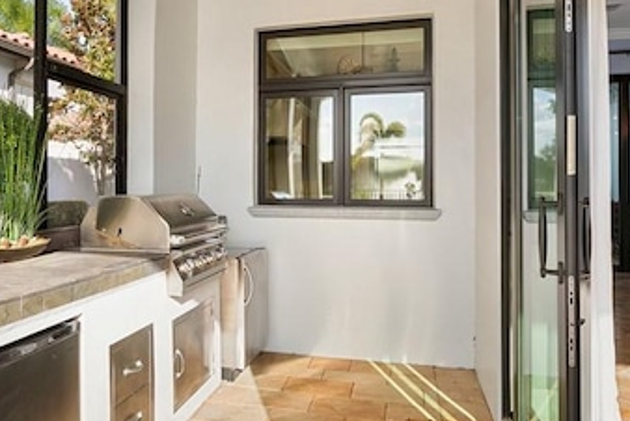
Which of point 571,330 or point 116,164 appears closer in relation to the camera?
point 571,330

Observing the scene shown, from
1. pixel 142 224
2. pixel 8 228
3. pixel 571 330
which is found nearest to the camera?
pixel 571 330

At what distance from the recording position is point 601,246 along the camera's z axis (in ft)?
8.20

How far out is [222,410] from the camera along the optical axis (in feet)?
9.78

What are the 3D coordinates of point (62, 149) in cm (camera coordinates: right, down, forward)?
(-147, -35, 288)

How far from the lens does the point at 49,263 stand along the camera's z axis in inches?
84.3

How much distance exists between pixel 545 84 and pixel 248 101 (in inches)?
95.4

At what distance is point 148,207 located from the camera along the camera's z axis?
8.56 feet

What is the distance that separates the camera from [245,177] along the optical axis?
13.5 ft

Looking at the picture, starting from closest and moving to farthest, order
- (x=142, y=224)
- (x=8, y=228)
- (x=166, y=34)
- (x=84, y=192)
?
(x=8, y=228) < (x=142, y=224) < (x=84, y=192) < (x=166, y=34)

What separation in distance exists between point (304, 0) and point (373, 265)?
205 cm

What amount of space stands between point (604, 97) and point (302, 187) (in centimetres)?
216

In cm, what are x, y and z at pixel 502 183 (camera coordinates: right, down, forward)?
(94, -14, 287)

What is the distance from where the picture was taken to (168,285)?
8.26 ft

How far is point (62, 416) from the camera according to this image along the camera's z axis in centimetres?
170

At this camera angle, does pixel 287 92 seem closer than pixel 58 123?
No

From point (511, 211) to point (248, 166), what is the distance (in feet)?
6.60

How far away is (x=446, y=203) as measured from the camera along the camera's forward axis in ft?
12.7

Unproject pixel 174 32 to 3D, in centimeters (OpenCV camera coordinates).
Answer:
(-104, -131, 372)

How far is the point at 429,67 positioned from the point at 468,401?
7.35ft

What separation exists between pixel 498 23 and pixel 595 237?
119 cm

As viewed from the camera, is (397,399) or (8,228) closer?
(8,228)

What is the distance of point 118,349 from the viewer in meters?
2.08
